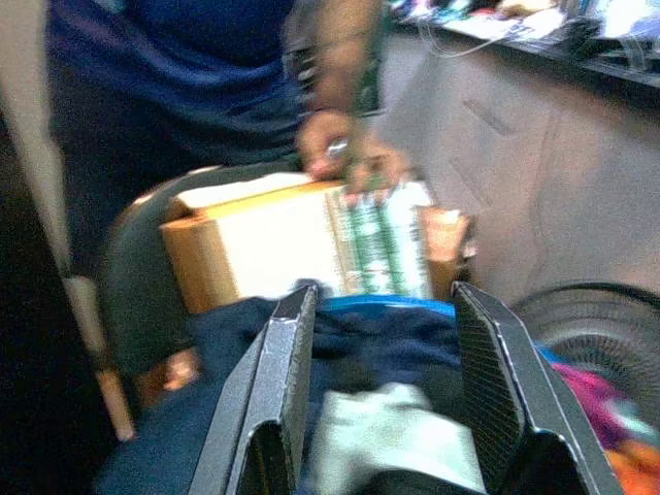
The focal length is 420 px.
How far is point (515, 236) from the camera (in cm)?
105.0
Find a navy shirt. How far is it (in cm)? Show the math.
Location: (189, 56)
Edges: (57, 57), (281, 57)
Size in the image = 281 - 57 = 224 px
Real size: about 27.0 cm
Depth = focal length * real size / size in the image = 420 * 27.0 / 224 = 50.6 cm
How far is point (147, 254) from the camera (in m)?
0.39
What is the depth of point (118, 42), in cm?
48.3
